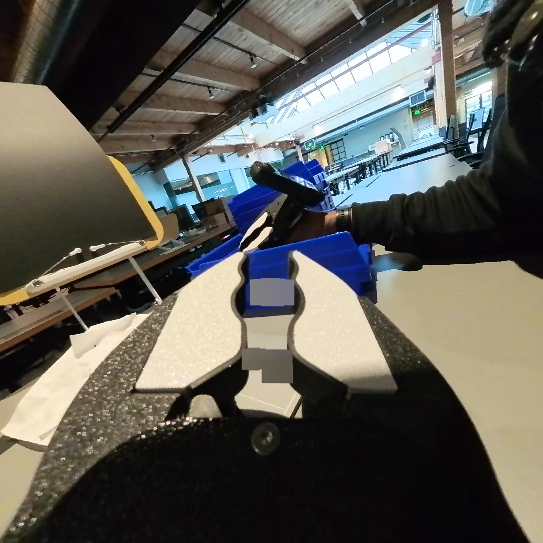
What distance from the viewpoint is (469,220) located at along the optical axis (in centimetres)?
32.5

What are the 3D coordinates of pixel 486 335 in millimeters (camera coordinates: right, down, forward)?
(196, 58, 219)

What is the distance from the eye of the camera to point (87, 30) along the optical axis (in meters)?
2.369

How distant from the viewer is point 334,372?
0.217ft

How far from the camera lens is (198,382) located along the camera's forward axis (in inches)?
2.47

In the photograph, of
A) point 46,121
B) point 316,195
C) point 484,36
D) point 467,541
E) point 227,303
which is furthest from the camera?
point 46,121

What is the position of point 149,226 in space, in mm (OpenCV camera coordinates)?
(-290, -106, 573)

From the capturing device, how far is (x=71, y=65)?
2665mm

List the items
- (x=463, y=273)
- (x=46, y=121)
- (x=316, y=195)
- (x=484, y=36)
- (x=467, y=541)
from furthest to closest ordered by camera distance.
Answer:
(x=46, y=121)
(x=316, y=195)
(x=463, y=273)
(x=484, y=36)
(x=467, y=541)

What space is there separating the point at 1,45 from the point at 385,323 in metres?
4.345

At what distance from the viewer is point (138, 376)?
64 mm

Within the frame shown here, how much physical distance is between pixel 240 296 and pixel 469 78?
7.236 meters

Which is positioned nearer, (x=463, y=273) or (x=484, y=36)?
(x=484, y=36)

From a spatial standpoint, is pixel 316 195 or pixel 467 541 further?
pixel 316 195

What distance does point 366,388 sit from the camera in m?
0.062

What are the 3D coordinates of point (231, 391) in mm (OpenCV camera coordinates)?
(-12, 37, 73)

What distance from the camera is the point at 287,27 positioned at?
14.437ft

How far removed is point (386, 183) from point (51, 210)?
1696 millimetres

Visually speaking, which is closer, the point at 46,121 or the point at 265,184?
the point at 265,184

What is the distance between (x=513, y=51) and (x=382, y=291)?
0.254m

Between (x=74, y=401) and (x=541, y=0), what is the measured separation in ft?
0.887

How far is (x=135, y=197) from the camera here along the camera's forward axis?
1.867ft

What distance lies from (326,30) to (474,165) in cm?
544.2
